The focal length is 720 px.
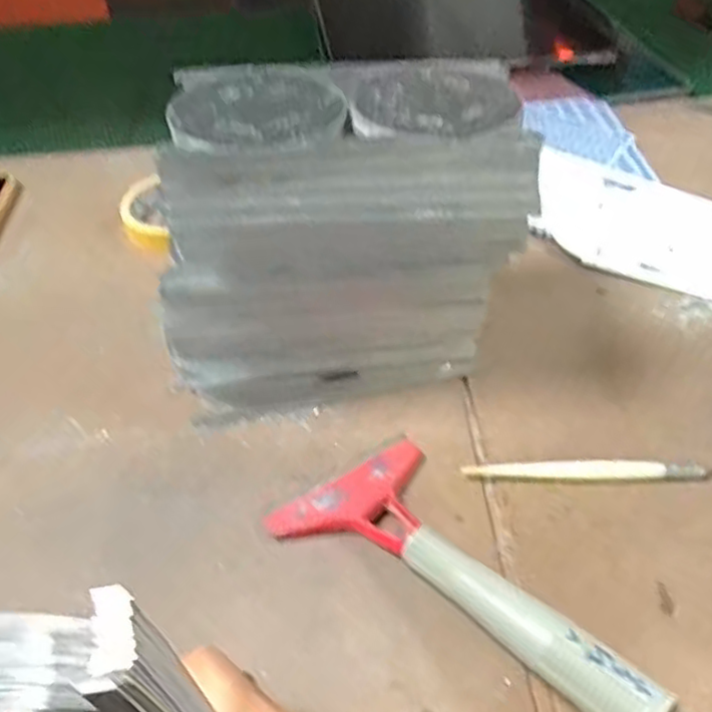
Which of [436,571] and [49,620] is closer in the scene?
[49,620]

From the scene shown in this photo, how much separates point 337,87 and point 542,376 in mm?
222

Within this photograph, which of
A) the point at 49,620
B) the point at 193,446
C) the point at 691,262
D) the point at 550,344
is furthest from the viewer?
the point at 691,262

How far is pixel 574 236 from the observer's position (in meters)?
0.569

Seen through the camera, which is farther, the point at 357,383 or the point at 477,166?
the point at 357,383

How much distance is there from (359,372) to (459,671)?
199 mm

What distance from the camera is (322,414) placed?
1.522ft

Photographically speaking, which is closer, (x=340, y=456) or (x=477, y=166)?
(x=477, y=166)

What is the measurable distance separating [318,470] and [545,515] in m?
0.132

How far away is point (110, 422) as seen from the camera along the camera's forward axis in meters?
0.466

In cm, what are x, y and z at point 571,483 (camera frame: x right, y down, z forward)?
(12.3, 7.3, 41.4)

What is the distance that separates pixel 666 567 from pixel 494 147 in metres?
0.234

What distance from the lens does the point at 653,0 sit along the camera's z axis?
42.62 inches

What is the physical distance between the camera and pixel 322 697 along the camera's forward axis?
0.335 metres

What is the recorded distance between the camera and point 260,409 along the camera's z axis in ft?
1.524

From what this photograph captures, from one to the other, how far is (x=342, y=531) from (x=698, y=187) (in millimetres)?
471

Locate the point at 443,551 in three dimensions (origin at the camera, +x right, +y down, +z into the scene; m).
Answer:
(0.044, 0.098, 0.363)

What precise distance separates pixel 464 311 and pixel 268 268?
12.5 cm

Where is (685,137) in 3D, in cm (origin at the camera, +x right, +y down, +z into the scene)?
(32.0, -21.2, 70.3)

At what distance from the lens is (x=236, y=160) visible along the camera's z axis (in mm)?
353

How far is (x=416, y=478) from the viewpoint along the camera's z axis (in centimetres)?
42.0

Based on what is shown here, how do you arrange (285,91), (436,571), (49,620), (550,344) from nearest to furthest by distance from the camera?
(49,620), (436,571), (285,91), (550,344)

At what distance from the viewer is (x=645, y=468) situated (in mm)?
414
